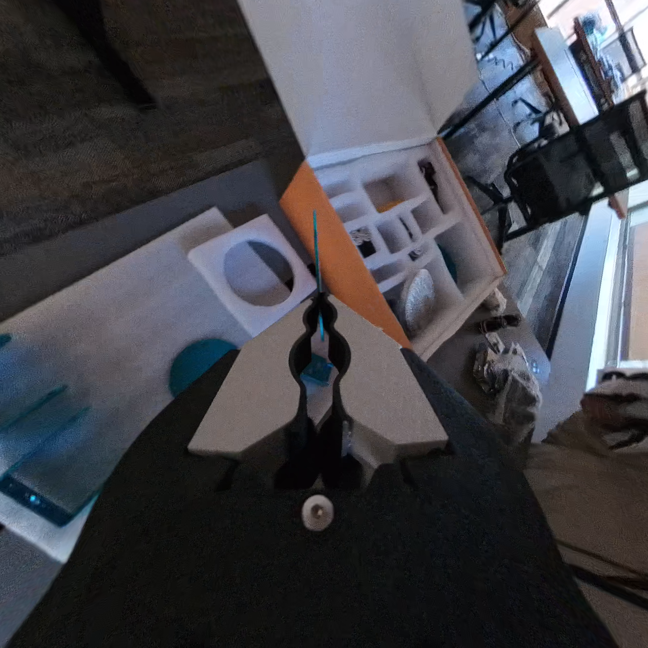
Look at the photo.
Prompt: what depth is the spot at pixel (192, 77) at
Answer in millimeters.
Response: 1179 mm

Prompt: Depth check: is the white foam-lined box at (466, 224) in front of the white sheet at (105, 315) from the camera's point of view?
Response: no

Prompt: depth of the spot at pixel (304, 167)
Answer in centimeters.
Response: 31.7 cm

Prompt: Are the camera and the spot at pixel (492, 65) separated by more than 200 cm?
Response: yes

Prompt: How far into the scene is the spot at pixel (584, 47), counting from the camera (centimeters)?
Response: 242.4 cm

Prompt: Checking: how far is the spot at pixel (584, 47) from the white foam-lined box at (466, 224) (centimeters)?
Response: 361.2 cm

